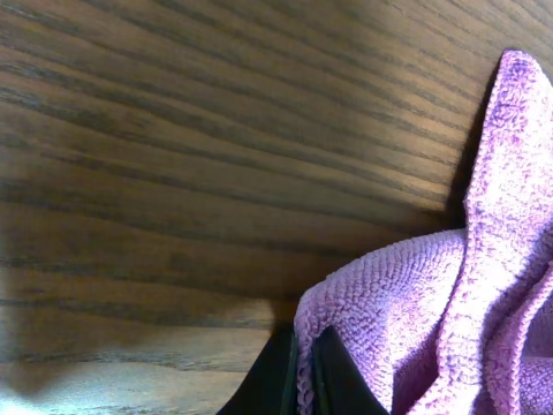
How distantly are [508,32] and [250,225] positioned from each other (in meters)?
0.126

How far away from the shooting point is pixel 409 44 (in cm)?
11.7

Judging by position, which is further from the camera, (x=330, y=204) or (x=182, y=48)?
(x=330, y=204)

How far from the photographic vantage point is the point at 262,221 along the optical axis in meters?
0.104

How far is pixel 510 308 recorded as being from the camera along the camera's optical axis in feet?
0.438

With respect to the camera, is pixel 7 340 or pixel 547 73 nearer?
pixel 7 340

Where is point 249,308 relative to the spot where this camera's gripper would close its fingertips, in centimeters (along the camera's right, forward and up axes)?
(-1.3, 1.2, 0.5)

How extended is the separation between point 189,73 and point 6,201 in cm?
4.6

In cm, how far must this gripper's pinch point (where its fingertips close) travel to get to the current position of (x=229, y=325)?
2.1

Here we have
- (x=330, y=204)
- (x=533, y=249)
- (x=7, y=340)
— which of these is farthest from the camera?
(x=533, y=249)

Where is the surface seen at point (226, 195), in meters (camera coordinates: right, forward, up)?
(-0.013, 0.098, 0.003)

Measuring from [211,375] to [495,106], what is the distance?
0.448 ft

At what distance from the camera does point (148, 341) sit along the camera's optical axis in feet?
0.313

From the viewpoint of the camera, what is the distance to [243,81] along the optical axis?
0.311 feet

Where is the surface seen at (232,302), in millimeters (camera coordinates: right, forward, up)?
(-12, 104, -26)

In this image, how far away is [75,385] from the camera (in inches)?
3.53

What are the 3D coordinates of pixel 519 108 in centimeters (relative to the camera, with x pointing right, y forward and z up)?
(9.6, 14.1, 3.9)

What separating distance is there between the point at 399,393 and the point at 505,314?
51 millimetres

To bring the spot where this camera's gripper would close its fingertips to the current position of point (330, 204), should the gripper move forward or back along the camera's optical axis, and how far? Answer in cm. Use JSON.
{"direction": "forward", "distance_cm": 1.8}

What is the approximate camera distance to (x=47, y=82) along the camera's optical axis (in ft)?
0.252

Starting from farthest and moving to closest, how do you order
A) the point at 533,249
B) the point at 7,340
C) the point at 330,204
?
the point at 533,249
the point at 330,204
the point at 7,340

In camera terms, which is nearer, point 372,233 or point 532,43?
point 372,233

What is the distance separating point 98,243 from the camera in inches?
3.40

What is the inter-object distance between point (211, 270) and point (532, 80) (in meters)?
0.143

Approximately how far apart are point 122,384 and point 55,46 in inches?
3.07

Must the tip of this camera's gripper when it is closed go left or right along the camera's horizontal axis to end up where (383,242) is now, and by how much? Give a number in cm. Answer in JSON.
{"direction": "right", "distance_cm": 3.1}

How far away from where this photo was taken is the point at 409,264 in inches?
4.48
